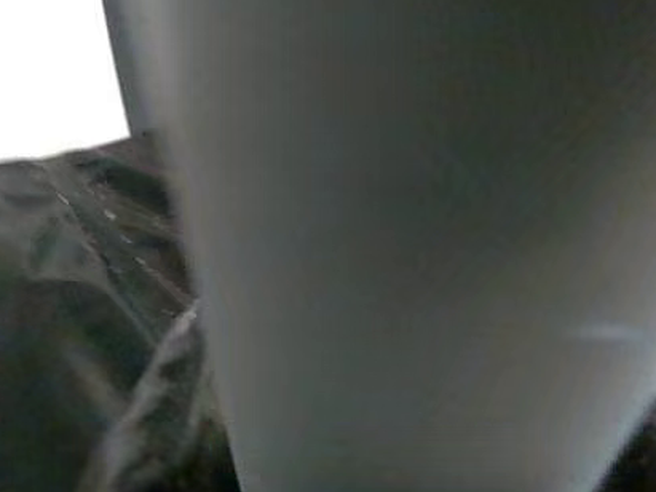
- the thick white leg at column 438, row 174 depth from viewpoint (metres): 0.047
- spatial distance the thick white leg at column 438, row 174 to point column 447, row 221 (metres): 0.004
- point column 200, row 396 camera depth (metres): 0.062
- d(point column 636, row 43, point column 388, row 294) (metres): 0.025
- dist point column 652, row 13 to point column 200, row 396 (metres): 0.049
- point column 388, row 294 depth estimate (metres): 0.052
- point column 636, row 43 distance from lens (metres): 0.043
